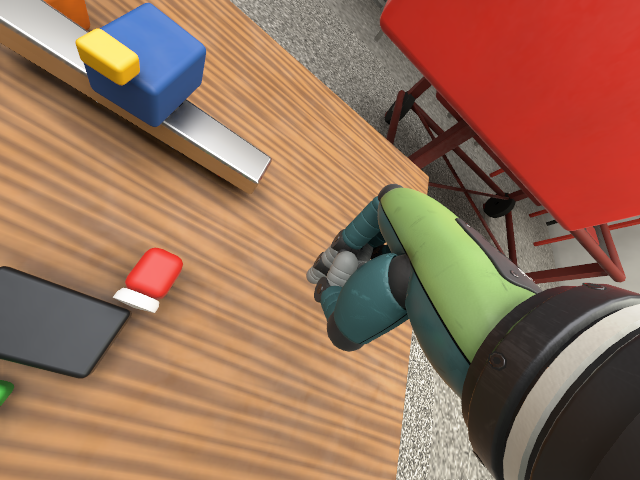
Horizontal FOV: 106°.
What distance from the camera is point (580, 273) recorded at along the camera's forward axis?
62.34 inches

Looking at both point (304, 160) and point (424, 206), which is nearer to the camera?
point (424, 206)

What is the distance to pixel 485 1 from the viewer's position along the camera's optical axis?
0.63 m

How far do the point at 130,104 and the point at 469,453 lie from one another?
2.08 metres

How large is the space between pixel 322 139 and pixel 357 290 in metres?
0.42

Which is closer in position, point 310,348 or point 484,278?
point 484,278

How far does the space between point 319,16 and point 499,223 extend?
256.1 centimetres

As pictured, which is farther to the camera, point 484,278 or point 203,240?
point 203,240

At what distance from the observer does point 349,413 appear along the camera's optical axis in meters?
0.34

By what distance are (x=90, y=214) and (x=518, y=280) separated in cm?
34.9

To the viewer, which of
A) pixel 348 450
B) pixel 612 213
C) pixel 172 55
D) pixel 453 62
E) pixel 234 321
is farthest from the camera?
pixel 612 213

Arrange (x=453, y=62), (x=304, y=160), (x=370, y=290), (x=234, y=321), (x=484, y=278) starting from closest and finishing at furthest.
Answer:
1. (x=484, y=278)
2. (x=370, y=290)
3. (x=234, y=321)
4. (x=304, y=160)
5. (x=453, y=62)

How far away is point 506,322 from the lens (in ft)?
0.20

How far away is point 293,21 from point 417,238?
224.8 centimetres

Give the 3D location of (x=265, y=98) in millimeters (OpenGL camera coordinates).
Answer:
(-94, 245, -421)

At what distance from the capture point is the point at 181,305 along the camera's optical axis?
0.886 feet

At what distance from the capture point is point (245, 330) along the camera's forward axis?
0.30 meters

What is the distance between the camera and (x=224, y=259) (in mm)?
308

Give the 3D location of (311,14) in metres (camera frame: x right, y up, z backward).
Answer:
(-0.065, 1.725, -1.859)

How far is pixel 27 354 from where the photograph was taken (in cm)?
18.8

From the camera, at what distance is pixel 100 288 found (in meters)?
0.24

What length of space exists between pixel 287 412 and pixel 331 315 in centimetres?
24.2

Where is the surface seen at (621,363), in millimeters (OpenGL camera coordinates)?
(52, -21, -42)
